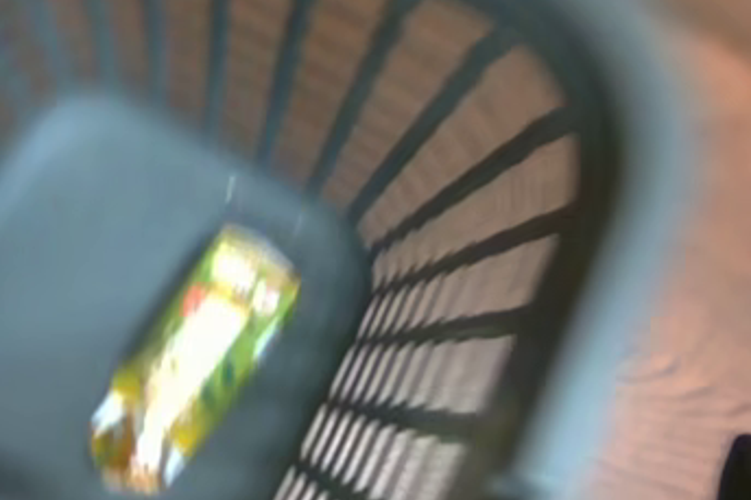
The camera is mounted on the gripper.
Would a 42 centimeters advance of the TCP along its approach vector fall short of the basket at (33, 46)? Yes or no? No
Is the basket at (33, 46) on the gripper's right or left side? left
